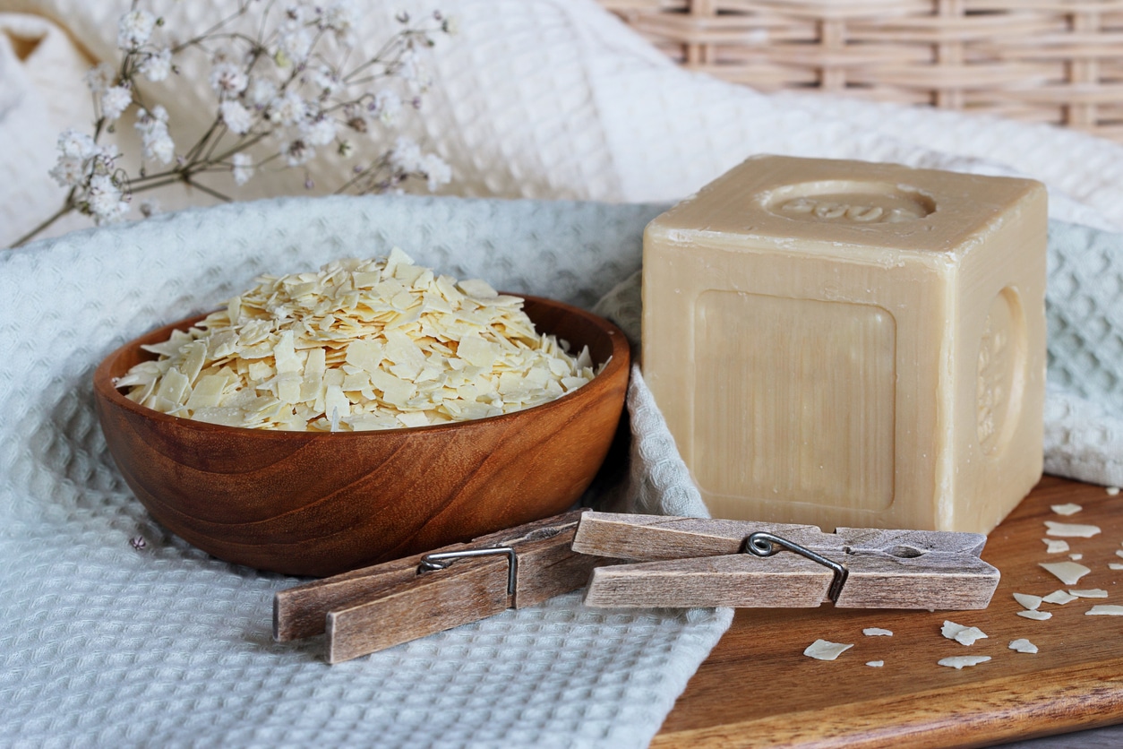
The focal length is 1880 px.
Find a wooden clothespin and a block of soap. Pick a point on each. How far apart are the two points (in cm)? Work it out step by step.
Wooden clothespin: at (782, 566), depth ≈ 32.5 cm
Block of soap: at (850, 341), depth ≈ 35.5 cm
Offset across the image ≈ 4.3 cm
Depth offset = 35.5 - 32.5 = 3.0 cm
Straight-line distance = √(offset across the image² + depth offset²) = √(4.3² + 3.0²) = 5.2 cm
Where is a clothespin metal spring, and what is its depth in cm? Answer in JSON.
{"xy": [770, 548], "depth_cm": 33.2}
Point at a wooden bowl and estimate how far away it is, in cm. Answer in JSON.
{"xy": [363, 468], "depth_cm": 33.0}
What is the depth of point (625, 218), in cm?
42.1
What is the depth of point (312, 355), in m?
0.355
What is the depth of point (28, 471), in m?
0.378
